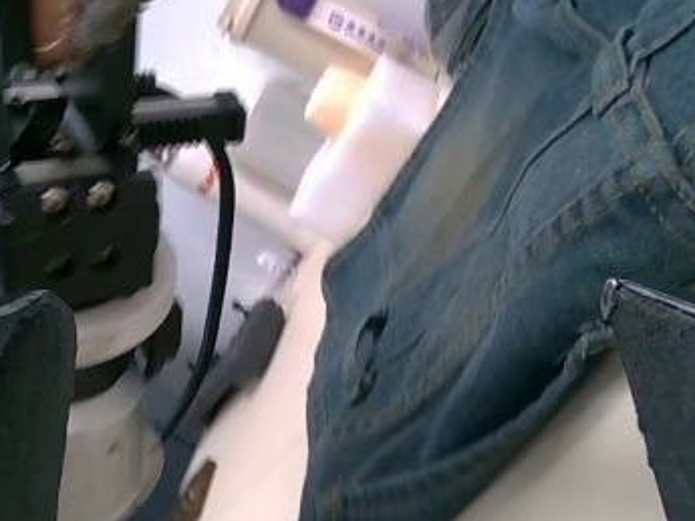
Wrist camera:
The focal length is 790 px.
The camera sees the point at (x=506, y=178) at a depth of 41.6 cm.
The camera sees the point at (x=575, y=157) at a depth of 30.1 cm.
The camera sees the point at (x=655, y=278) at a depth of 24.0 cm.
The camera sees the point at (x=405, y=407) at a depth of 34.9 cm.
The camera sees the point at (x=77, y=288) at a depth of 19.1 cm.
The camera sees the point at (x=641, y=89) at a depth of 28.5 cm.
